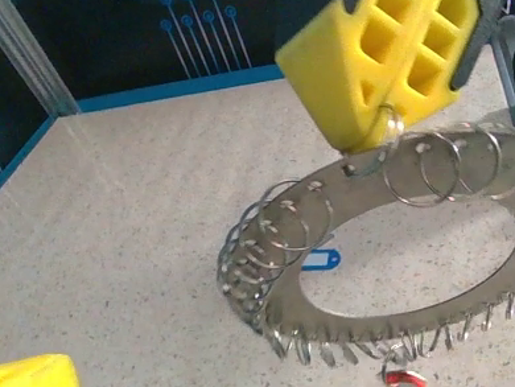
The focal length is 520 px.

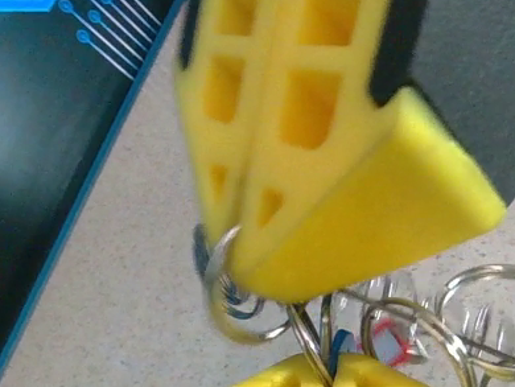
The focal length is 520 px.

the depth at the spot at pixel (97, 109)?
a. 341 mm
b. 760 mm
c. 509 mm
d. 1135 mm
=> b
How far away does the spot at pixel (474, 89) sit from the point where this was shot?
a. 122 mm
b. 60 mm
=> b
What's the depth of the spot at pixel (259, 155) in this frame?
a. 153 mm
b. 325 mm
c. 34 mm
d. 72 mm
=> d
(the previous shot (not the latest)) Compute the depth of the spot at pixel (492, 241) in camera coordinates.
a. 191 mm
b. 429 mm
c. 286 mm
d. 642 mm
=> b
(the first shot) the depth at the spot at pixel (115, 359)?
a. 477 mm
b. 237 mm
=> a
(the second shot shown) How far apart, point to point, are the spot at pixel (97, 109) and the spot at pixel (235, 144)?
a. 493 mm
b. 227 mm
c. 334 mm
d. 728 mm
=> d
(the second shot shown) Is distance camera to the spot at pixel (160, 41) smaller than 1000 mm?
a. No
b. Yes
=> b
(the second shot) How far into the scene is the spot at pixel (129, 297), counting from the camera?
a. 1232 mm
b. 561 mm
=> b
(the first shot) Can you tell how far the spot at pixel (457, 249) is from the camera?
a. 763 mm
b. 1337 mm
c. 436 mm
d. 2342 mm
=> c
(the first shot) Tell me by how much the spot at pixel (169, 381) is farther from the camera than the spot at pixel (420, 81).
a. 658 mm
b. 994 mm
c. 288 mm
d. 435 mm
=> c
